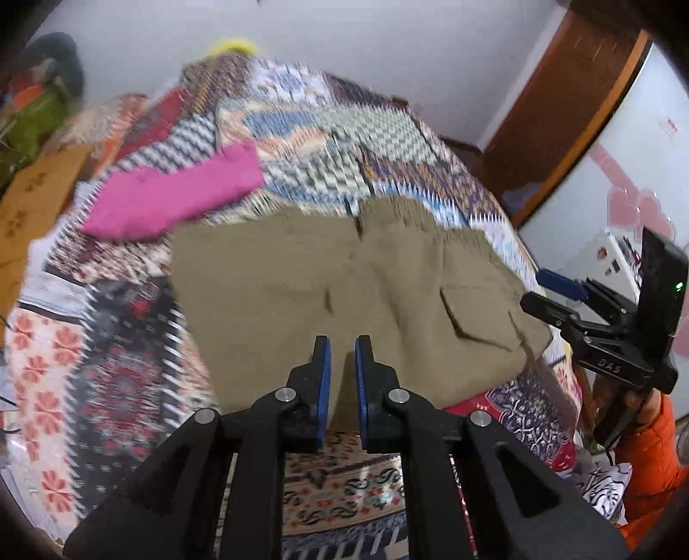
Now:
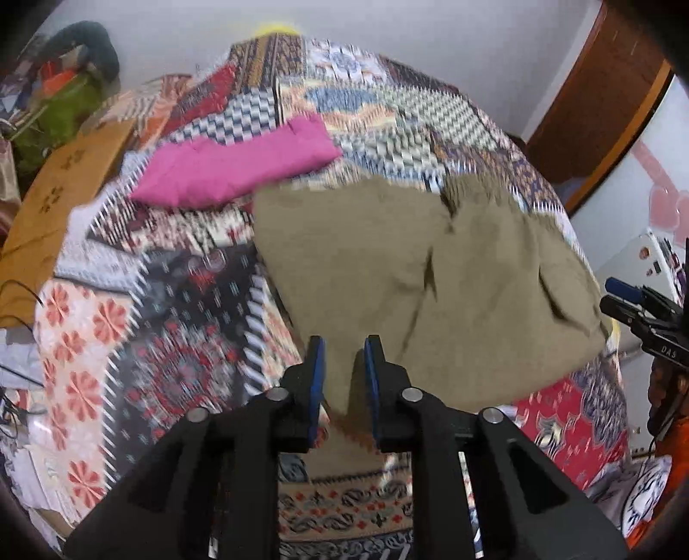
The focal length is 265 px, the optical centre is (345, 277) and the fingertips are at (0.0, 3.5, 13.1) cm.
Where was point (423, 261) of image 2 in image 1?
[322, 289]
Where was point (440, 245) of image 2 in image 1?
[341, 272]
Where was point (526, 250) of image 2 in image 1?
[429, 273]
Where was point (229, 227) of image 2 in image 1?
[161, 259]
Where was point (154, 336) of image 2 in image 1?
[101, 360]
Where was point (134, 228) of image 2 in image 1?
[83, 260]
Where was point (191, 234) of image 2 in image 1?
[130, 266]
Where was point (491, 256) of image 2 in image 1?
[389, 281]
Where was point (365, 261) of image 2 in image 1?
[267, 292]
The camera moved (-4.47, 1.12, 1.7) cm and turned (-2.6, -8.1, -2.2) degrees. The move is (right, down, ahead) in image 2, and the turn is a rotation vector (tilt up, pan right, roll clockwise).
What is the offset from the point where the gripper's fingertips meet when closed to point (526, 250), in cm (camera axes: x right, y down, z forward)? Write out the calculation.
Match in image 1: (429, 273)
Lens distortion: too large to triangulate
Estimated depth ≈ 15.7 cm
Right of the camera ≈ 12.9 cm
Down from the camera ≈ -1.9 cm
From the fingertips = (right, down, depth) − fingertips = (12.9, -1.9, 15.7) − (0.0, 3.5, 13.1) = (12.9, -5.4, 2.6) cm
Would closing now pinch that exact spot? no
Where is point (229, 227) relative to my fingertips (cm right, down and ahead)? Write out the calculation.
Match in image 1: (161, 259)
Lens distortion: too large to triangulate
Estimated depth ≈ 22.3 cm
Right of the camera ≈ -10.6 cm
Down from the camera ≈ -4.5 cm
From the fingertips = (right, down, depth) − fingertips = (-10.6, -4.5, 22.3) − (0.0, 3.5, 13.1) = (-10.6, -8.0, 9.2) cm
Would closing now pinch that exact spot? no
